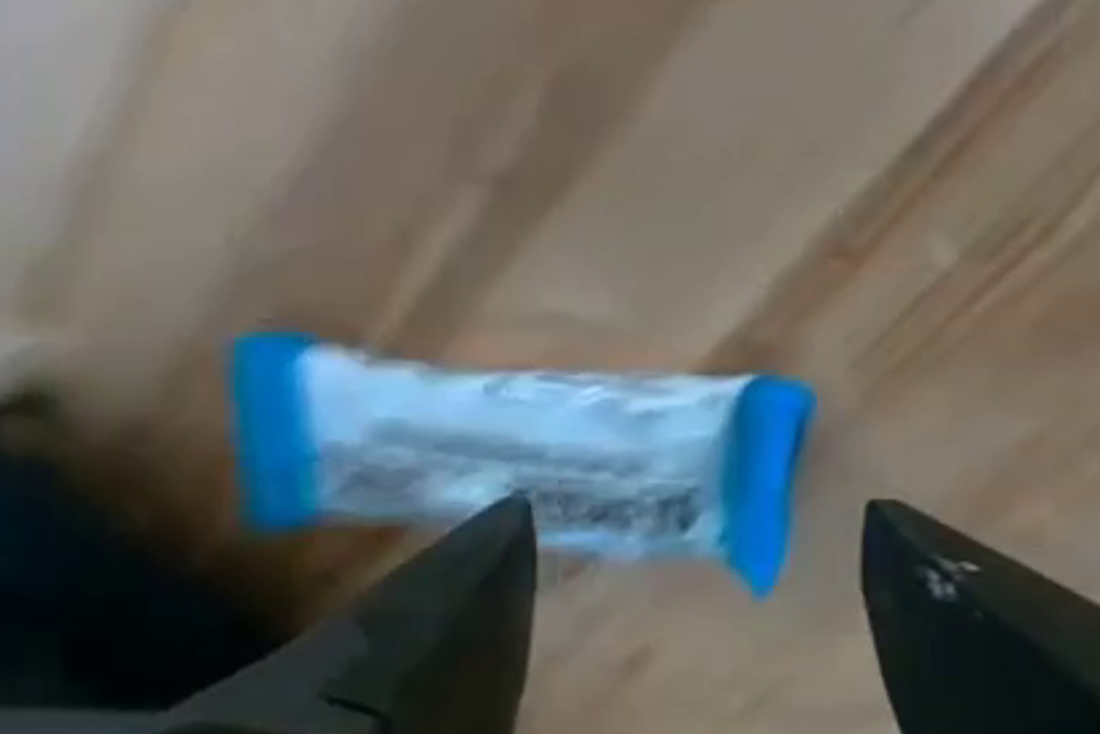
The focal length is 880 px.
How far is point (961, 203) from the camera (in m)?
0.123
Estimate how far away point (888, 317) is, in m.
0.131
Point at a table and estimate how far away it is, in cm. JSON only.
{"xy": [1031, 252], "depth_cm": 12.4}
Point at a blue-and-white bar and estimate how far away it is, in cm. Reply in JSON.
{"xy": [516, 457], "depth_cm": 13.9}
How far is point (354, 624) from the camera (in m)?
0.071
